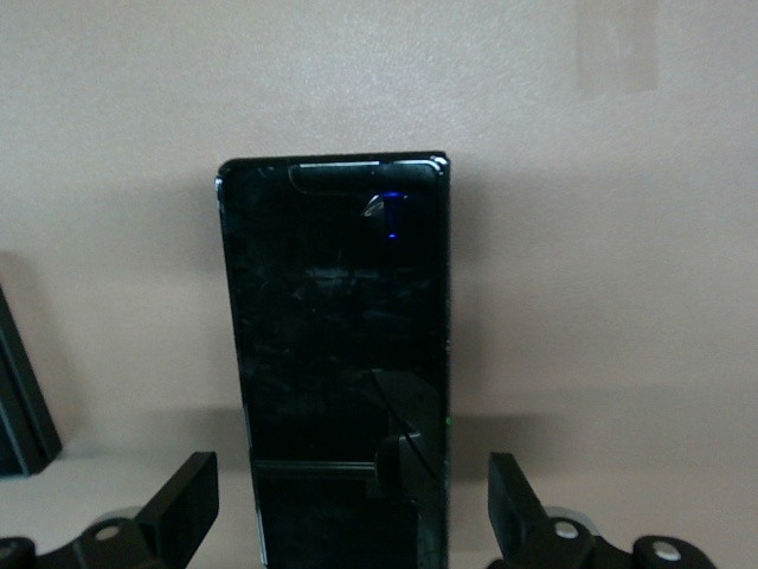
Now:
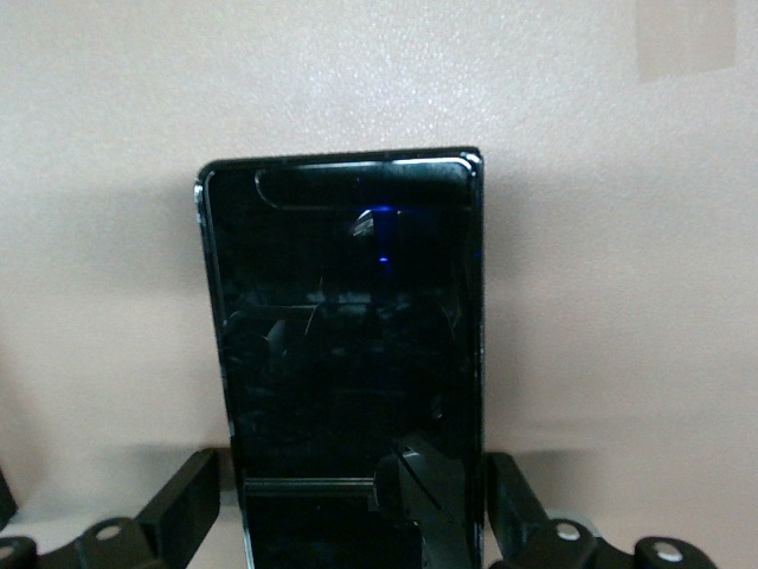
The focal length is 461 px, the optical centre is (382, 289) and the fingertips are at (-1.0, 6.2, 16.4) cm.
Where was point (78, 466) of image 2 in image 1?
[114, 413]
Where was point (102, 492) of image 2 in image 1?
[133, 436]
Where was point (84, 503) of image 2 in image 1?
[119, 445]
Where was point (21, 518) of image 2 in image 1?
[66, 455]
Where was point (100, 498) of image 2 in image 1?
[131, 441]
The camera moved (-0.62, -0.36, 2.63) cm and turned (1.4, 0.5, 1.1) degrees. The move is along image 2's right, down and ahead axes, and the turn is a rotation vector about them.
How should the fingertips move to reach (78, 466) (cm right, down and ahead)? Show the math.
Same point in image 1: (114, 413)
Lens distortion: small
Without the rotation = (114, 413) rotated by (-1.4, -0.5, -1.1) degrees = (109, 431)
Shift in y = 431 − 466 = -35 px
Pixels from centre = 431 − 289 = 142 px
Depth = (focal length × move down − pixels from centre × move ahead) ÷ shift = (461 × (-0.36) − 142 × 2.63) ÷ (-35) = (-165.96 − 373.46) ÷ (-35) = -539.42 ÷ (-35) = 15.4 cm
Right of the camera ≈ -10.3 cm
Down from the camera ≈ 6.0 cm
From the fingertips = (right, down, depth) − fingertips = (-10.3, 6.0, 15.4) − (-1.0, 6.2, 16.4) = (-9.3, -0.2, -1.0) cm
Would closing now pinch that exact spot? no
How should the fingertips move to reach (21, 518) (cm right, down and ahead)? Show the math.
Same point in image 1: (66, 455)
Lens distortion: small
Without the rotation = (66, 455) rotated by (-1.4, -0.5, -1.1) degrees = (60, 475)
Shift in y = 475 − 518 = -43 px
Pixels from centre = 475 − 289 = 186 px
Depth = (focal length × move down − pixels from centre × move ahead) ÷ shift = (461 × (-0.36) − 186 × 2.63) ÷ (-43) = (-165.96 − 489.18) ÷ (-43) = -655.14 ÷ (-43) = 15.2 cm
Right of the camera = (x − centre x) × depth ÷ focal length = (21 − 382) × 15.2 ÷ 461 = -11.9 cm
Down from the camera = (y − centre y) × depth ÷ focal length = (518 − 289) × 15.2 ÷ 461 = 7.6 cm
From the fingertips = (right, down, depth) − fingertips = (-11.9, 7.6, 15.2) − (-1.0, 6.2, 16.4) = (-10.9, 1.4, -1.2) cm
Would closing now pinch that exact spot? no
